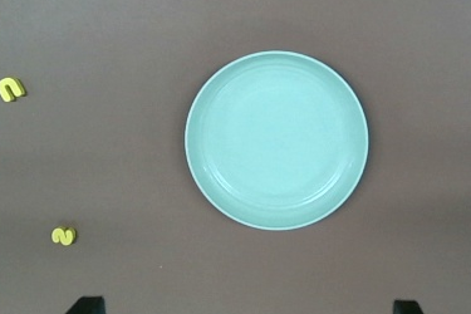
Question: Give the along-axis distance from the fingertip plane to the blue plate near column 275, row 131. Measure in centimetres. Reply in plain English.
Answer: The forward offset of the blue plate near column 275, row 131 from the gripper's fingertips along the gripper's pointing direction is 38.4 cm.

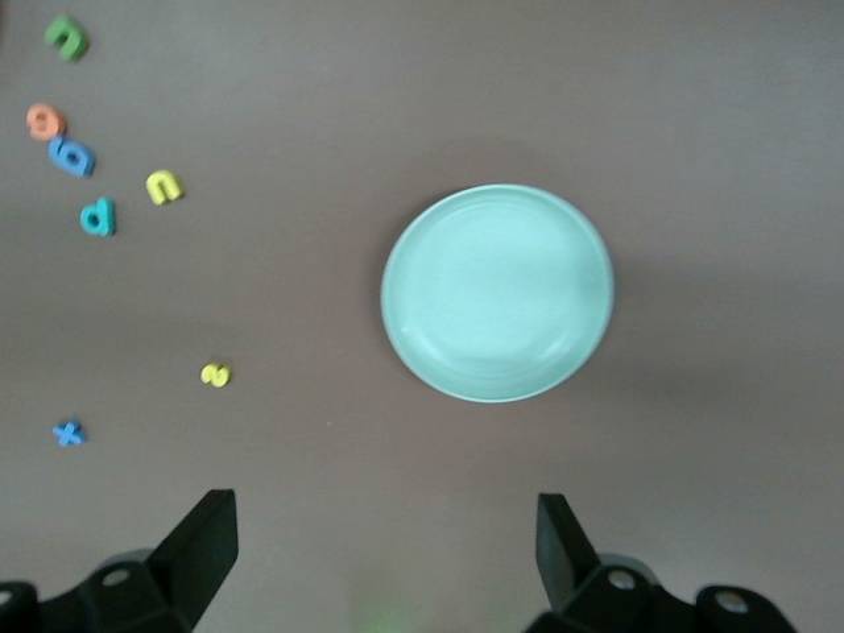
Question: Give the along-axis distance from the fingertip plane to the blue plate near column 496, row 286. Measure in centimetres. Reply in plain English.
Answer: The forward offset of the blue plate near column 496, row 286 from the gripper's fingertips along the gripper's pointing direction is 30.5 cm.

